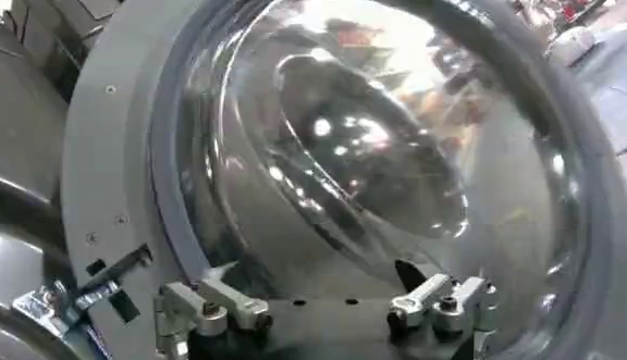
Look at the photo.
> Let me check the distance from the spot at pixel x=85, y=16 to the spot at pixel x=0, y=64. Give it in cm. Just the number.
14.1
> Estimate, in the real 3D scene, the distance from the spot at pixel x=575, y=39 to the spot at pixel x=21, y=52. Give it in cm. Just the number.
404.0
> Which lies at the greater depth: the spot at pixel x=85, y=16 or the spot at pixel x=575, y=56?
spot at pixel x=575, y=56
